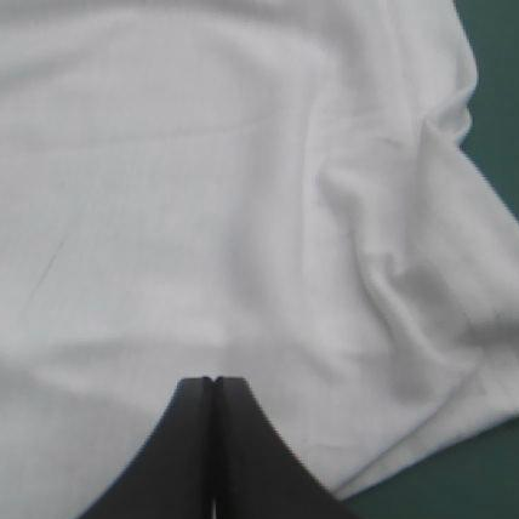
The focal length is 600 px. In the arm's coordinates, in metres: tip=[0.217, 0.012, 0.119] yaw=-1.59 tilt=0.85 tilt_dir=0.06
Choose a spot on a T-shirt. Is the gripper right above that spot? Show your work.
T-shirt: pixel (86, 205)
Going straight down, the gripper lands at: (218, 455)
Gap right in the picture ≈ -0.042 m
Gap up in the picture ≈ 0.076 m
Picture right, in the arm's axes = (cos(yaw), sin(yaw)) = (cos(-1.59), sin(-1.59)) = (-0.019, -1.000)
Picture up, in the arm's axes = (-sin(yaw), cos(yaw)) = (1.000, -0.019)
Move = gap right · picture right + gap up · picture up = -0.042 · (-0.019, -1.000) + 0.076 · (1.000, -0.019) = (0.077, 0.041) m
Goal = tip + move = (0.217, 0.012) + (0.077, 0.041) = (0.294, 0.053) m
Distance to move = √(0.077² + 0.041²) = 0.087 m
Lined up (within 0.02 m)? 0.087 ≥ 0.02, so no
